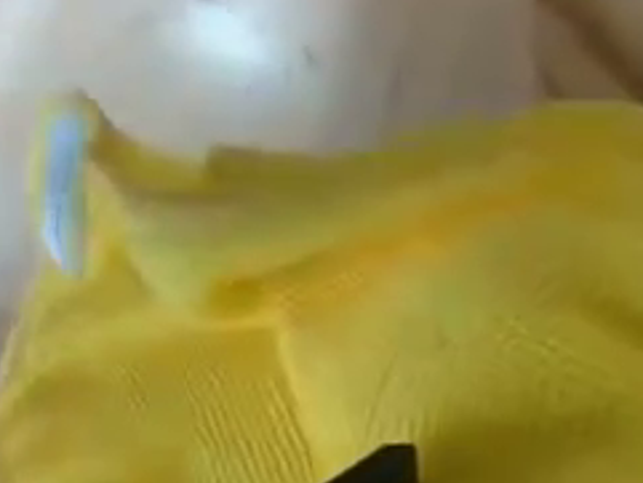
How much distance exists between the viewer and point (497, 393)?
112 millimetres

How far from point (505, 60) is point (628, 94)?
0.034 metres

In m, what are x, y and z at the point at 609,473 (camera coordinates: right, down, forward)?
(0.036, 0.029, 0.103)

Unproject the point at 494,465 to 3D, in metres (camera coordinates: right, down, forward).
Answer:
(0.022, 0.029, 0.109)

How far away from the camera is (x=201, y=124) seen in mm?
241

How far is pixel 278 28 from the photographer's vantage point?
0.249 metres

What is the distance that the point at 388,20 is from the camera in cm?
22.4

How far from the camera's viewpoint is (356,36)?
227mm

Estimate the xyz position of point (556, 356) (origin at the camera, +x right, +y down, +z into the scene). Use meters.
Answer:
(0.031, 0.015, 0.112)

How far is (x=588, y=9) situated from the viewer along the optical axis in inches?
7.38

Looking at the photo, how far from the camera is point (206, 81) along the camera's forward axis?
0.827ft

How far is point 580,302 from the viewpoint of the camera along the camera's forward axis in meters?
0.116

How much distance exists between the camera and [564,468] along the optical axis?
0.346ft
